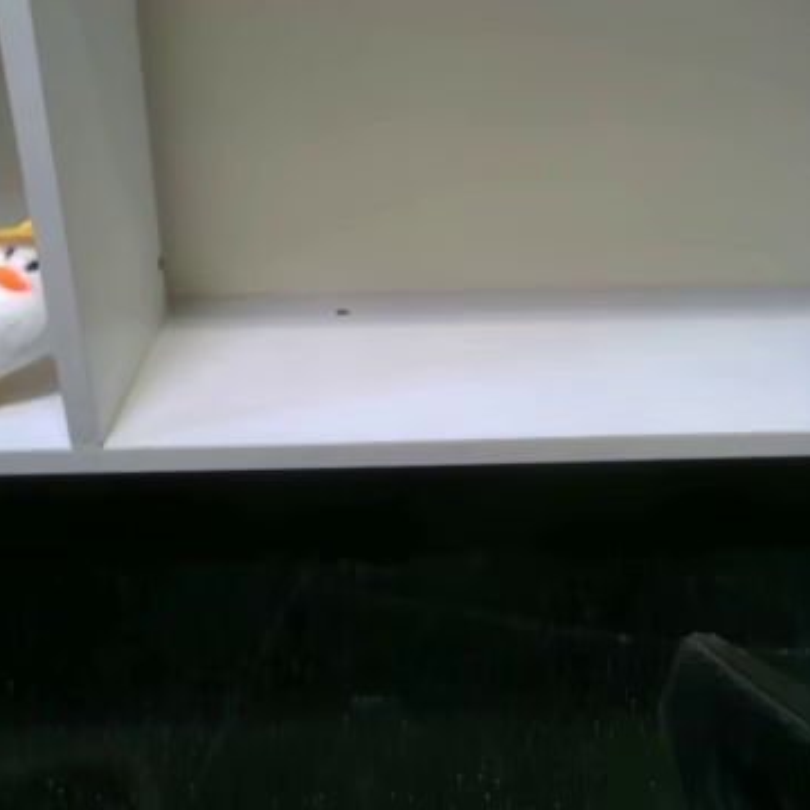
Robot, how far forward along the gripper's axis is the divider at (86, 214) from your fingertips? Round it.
23 cm
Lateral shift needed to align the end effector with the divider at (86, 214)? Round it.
left: 10 cm
